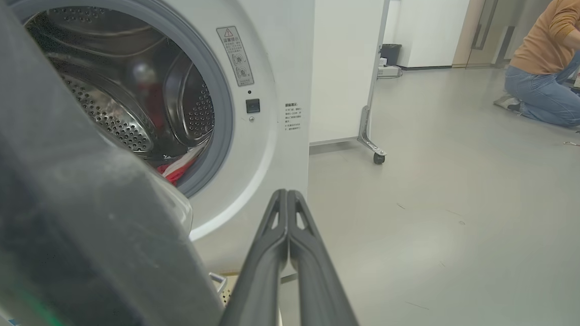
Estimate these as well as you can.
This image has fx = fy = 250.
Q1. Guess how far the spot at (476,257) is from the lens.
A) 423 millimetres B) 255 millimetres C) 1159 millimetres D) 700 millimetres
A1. D

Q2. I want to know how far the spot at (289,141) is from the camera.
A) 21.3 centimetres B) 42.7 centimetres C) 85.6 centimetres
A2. B

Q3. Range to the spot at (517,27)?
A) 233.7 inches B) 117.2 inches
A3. B

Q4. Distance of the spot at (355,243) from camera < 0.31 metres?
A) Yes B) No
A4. B

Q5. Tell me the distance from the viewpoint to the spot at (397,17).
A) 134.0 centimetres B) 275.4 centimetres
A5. B

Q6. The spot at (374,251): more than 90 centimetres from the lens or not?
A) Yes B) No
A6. B

